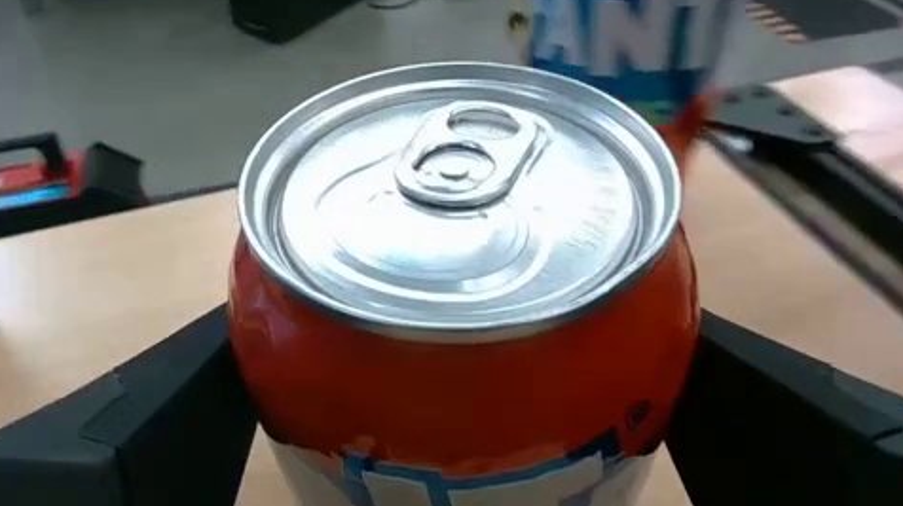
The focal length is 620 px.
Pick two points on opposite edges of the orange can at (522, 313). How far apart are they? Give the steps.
Real size ~ 6.1 cm
Endpoints: (228, 313), (699, 313)
Apparent size = 699 - 228 = 471 px
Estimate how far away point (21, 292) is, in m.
0.226
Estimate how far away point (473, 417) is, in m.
0.067
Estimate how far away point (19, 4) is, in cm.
256.0
